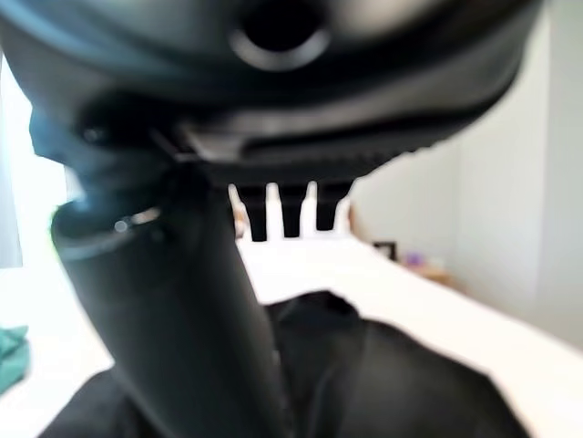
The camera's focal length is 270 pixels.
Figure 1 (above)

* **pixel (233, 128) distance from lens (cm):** 5
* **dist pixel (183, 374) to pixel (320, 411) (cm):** 18
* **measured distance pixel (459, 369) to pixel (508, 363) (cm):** 10
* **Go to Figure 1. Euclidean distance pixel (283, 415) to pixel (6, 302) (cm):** 76
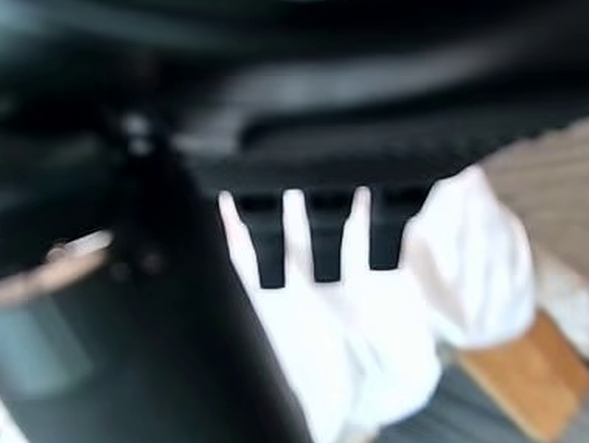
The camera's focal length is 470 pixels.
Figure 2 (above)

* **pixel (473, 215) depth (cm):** 56
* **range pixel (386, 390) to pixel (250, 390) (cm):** 51
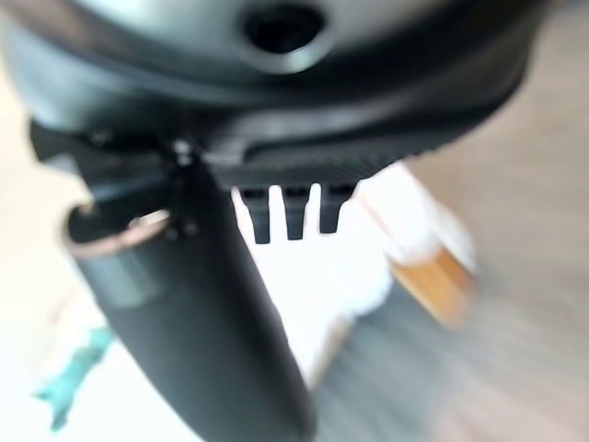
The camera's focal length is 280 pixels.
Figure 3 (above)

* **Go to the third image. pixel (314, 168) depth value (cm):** 7
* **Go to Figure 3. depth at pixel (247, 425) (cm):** 8
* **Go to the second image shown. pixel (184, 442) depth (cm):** 6
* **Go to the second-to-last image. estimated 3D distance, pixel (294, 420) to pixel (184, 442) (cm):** 2
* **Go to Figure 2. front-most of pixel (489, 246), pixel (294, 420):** pixel (294, 420)
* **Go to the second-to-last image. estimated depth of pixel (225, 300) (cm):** 6
